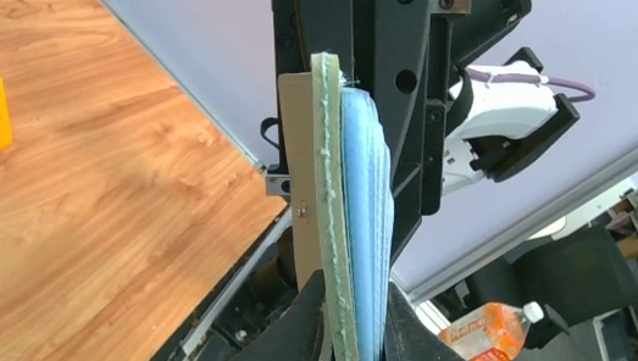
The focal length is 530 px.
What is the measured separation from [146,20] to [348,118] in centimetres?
92.9

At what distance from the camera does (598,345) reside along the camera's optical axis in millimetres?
4547

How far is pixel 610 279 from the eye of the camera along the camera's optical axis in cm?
240.2

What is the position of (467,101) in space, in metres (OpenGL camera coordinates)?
(0.112, 0.059, -0.392)

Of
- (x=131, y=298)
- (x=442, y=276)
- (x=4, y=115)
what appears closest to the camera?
(x=4, y=115)

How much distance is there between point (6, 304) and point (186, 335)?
182 millimetres

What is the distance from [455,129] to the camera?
1.295 feet

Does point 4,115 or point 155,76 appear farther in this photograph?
point 155,76

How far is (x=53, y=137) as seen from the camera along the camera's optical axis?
0.632 metres

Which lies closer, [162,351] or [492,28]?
[492,28]

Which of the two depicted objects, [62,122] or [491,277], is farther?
[491,277]

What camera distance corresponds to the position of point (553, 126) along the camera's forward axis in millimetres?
507

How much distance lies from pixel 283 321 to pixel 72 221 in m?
0.543

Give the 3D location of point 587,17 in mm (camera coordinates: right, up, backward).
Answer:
(388, 235, -741)

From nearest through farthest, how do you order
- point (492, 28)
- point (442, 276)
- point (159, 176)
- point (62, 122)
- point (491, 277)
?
1. point (492, 28)
2. point (62, 122)
3. point (159, 176)
4. point (442, 276)
5. point (491, 277)

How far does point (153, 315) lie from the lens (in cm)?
57.7

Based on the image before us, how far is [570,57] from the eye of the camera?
2.518 ft

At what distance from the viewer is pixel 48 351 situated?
0.478m

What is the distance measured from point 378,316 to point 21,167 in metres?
0.577

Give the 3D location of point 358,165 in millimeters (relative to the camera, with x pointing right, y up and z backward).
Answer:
(8, 3, -102)

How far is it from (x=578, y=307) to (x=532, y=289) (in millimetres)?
270

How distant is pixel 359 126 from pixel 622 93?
2.648ft

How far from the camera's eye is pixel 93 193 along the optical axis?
24.53 inches
